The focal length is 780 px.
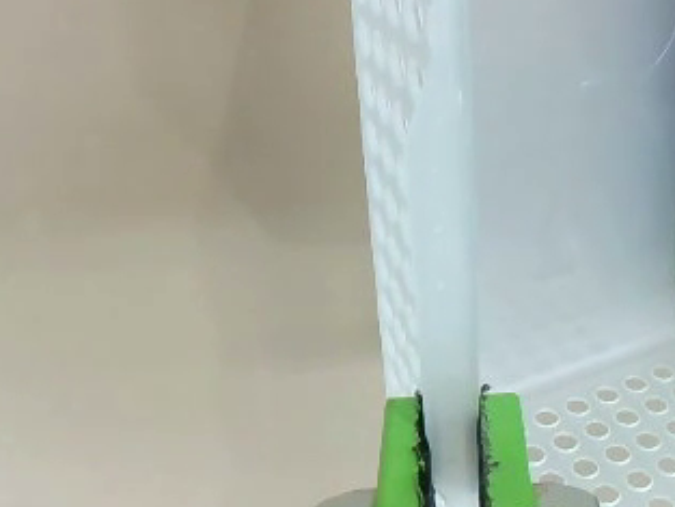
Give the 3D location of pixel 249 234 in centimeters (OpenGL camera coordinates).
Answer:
(-2.9, 0.6, -25.7)

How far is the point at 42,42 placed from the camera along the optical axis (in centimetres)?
21.9

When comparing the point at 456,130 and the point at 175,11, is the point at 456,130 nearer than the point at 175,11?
Yes

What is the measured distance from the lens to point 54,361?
0.27 m

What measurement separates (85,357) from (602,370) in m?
0.18

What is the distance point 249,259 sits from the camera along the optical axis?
0.26 meters

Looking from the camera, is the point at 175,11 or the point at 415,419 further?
the point at 175,11

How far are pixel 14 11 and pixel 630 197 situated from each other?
197mm

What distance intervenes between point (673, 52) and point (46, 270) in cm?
21.5

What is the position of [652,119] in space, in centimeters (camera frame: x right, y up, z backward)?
(9.5, 4.0, -22.1)

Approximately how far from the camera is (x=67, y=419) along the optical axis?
0.945 ft

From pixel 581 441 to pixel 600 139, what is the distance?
0.305 ft

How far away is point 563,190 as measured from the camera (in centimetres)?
22.1

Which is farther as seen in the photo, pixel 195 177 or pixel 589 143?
pixel 195 177

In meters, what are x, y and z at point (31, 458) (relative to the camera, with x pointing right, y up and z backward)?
(-0.126, -0.083, -0.296)

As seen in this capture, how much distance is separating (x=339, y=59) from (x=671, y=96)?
0.335ft

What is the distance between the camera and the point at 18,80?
223 mm

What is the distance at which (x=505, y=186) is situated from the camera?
216 millimetres

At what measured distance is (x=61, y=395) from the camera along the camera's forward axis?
0.28 meters

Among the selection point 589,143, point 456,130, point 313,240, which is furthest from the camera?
point 313,240

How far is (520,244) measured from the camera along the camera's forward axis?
225mm

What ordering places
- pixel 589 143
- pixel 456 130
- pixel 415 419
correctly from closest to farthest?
pixel 456 130, pixel 415 419, pixel 589 143

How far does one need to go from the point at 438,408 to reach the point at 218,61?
0.442ft
